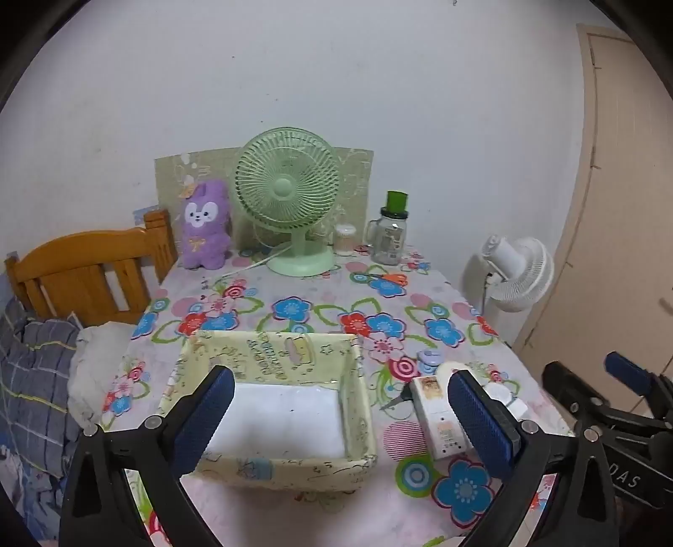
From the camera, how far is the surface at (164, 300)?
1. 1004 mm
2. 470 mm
2
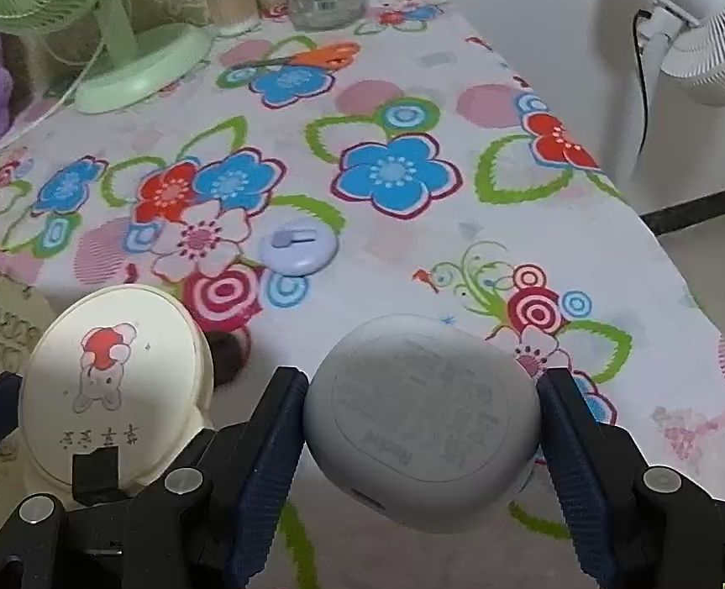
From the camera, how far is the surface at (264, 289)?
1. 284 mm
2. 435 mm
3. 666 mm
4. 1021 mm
1
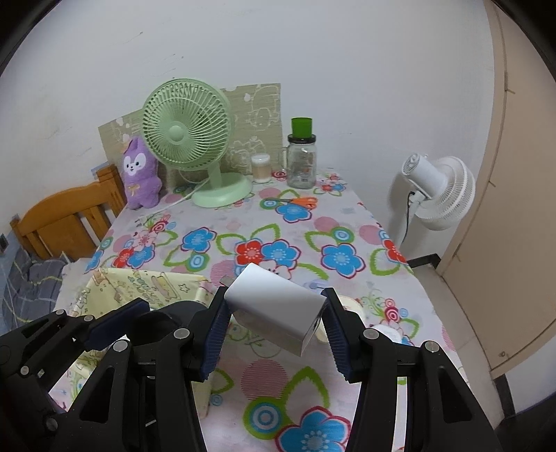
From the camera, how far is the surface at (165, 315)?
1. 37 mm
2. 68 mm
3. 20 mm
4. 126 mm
4
